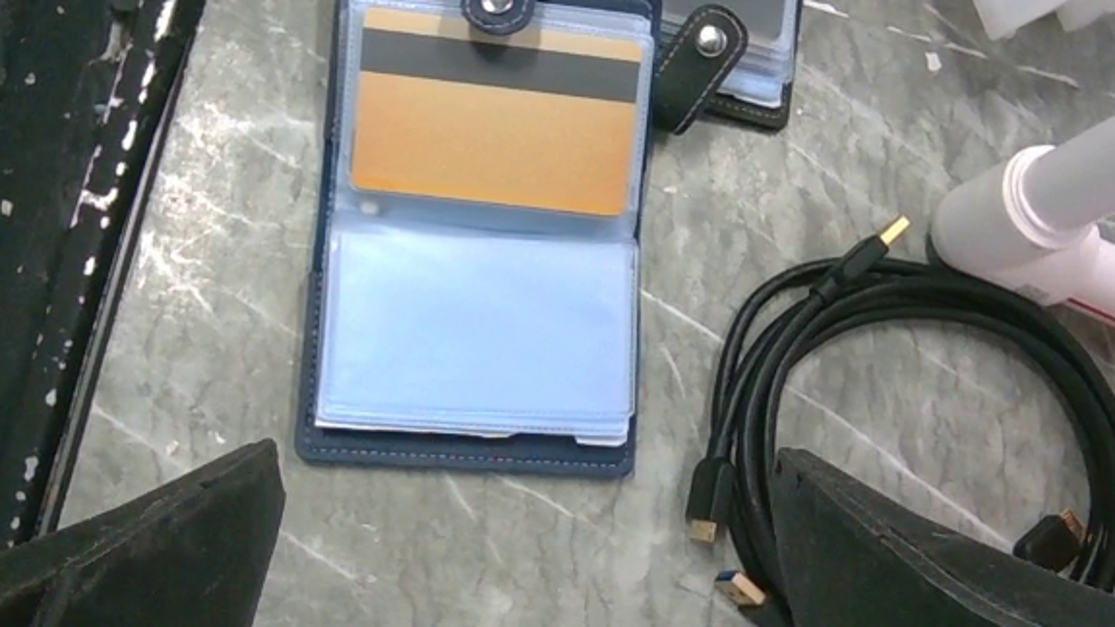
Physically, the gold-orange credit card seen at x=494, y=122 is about 0.086m in length.
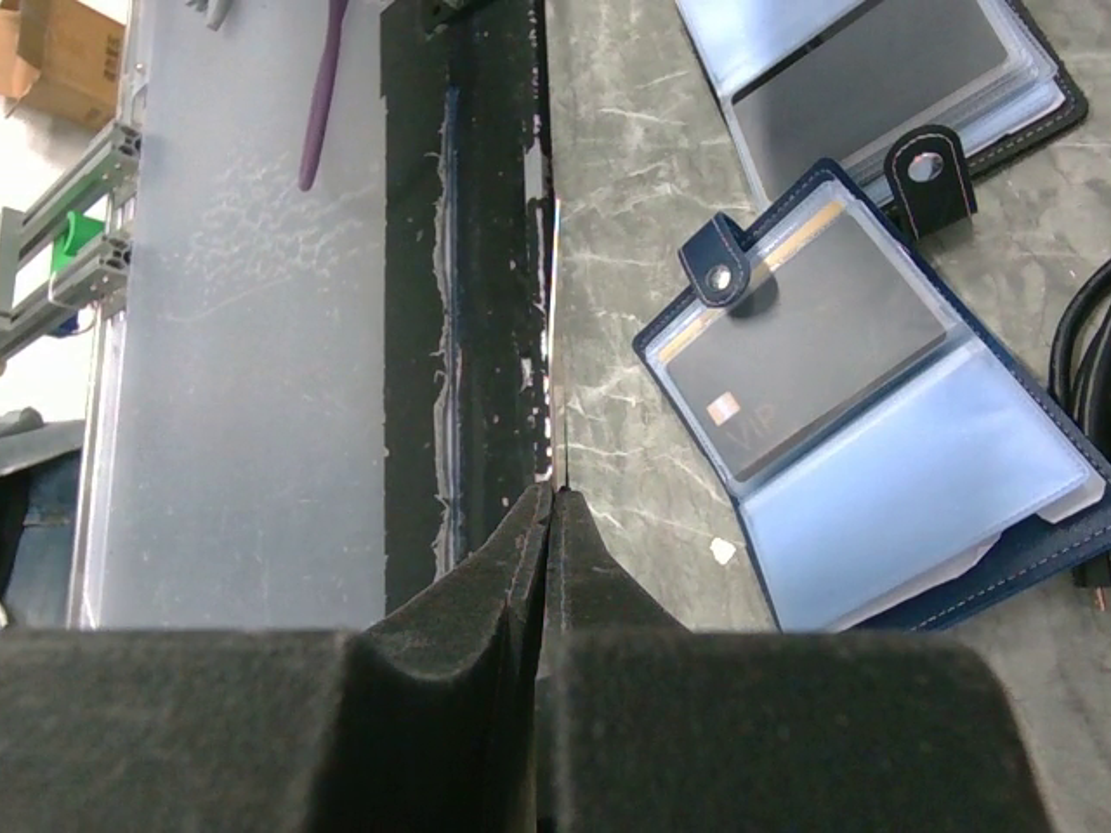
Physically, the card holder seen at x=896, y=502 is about 0.149m in length.
